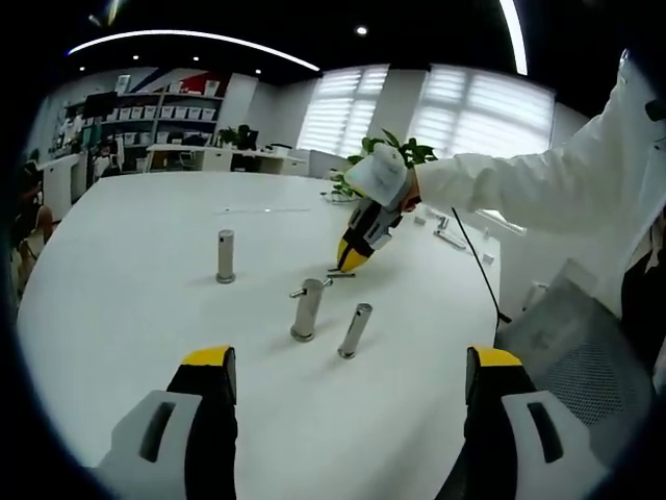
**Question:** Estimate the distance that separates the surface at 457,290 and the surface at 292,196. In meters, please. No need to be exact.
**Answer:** 0.61

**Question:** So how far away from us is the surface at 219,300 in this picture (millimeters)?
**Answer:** 219

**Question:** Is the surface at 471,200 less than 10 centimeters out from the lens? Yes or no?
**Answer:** No.

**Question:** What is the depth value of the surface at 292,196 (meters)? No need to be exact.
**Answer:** 0.76

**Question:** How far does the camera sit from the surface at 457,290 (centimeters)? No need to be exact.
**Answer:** 43

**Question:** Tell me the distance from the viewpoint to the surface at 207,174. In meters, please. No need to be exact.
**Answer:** 0.77

